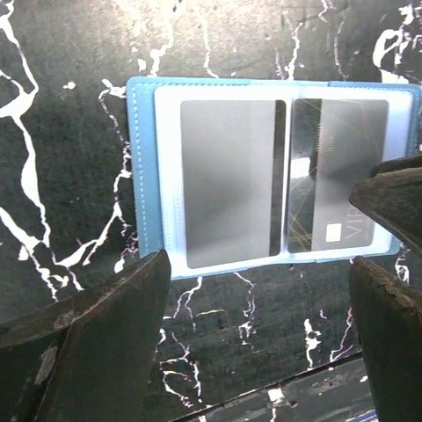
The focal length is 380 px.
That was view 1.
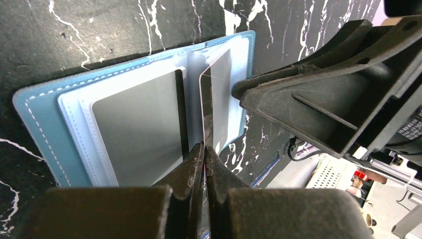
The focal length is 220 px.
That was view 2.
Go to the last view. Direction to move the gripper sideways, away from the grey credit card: right.
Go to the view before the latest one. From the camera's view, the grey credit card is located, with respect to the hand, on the right.
